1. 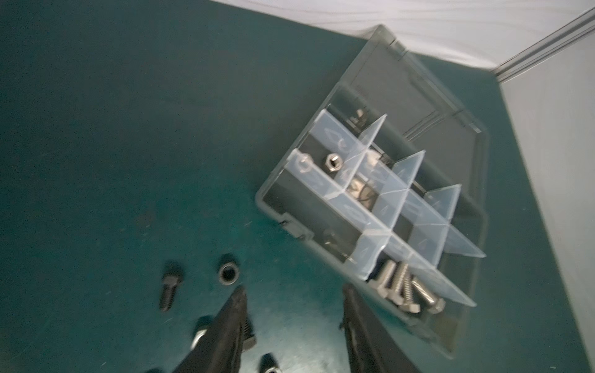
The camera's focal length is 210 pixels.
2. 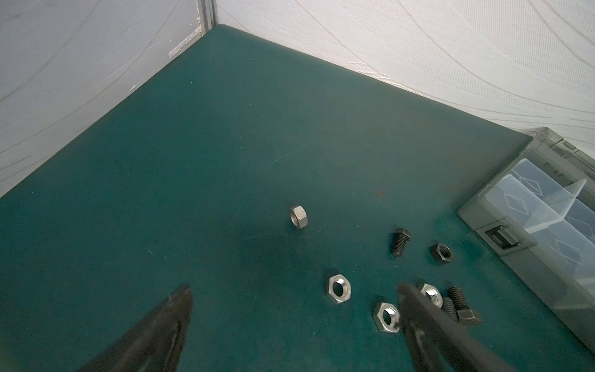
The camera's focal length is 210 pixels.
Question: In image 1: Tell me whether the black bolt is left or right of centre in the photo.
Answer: left

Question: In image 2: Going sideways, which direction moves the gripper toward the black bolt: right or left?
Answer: right

